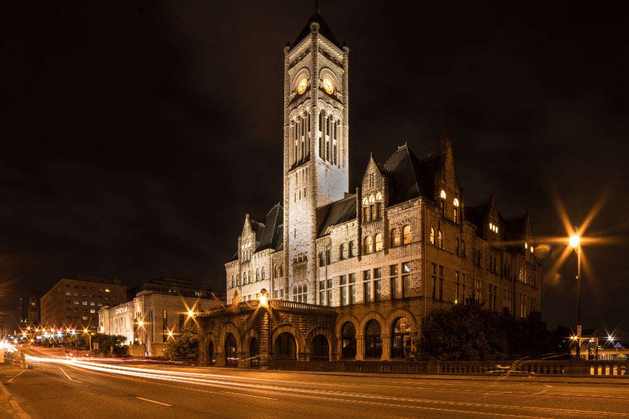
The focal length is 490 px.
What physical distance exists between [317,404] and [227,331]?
36.9 meters

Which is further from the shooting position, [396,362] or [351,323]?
[351,323]

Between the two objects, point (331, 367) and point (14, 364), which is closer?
point (331, 367)

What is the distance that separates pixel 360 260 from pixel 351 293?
370 centimetres

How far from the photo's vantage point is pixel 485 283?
54.2 meters

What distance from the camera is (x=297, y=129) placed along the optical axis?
213 feet

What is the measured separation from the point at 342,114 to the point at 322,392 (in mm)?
51665

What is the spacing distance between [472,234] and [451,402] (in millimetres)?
39766

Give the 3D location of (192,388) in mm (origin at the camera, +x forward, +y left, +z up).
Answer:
(21500, 5383, -7928)

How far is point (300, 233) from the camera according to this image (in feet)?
196

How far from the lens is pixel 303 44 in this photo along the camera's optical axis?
6588cm

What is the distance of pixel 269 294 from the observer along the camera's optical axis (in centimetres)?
6406

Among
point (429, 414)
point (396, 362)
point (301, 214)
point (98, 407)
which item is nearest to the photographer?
point (429, 414)

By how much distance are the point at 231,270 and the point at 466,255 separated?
37.4 m

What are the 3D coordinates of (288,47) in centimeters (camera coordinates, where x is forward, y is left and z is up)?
(6906, 371, 2305)

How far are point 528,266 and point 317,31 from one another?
42111mm

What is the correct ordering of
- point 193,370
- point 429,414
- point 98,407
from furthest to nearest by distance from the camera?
point 193,370 → point 98,407 → point 429,414

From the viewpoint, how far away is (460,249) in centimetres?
4981

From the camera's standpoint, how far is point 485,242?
55.2 m

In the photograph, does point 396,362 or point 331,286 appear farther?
point 331,286

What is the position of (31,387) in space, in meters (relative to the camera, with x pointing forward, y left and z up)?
(23.95, 13.96, -8.80)

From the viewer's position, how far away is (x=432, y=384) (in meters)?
22.4

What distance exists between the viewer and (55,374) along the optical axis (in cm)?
3550
